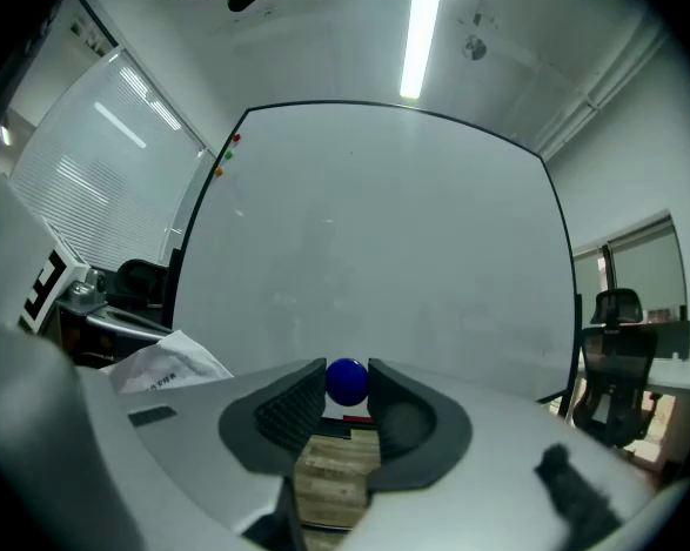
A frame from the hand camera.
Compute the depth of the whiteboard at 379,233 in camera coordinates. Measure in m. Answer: 0.360 m
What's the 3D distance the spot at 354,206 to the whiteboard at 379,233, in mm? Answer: 82 mm
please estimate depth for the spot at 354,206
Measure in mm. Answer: 372 mm
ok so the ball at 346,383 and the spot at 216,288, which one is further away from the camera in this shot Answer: The spot at 216,288
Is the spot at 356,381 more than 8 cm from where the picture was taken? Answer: Yes
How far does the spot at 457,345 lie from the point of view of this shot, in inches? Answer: 12.4 in
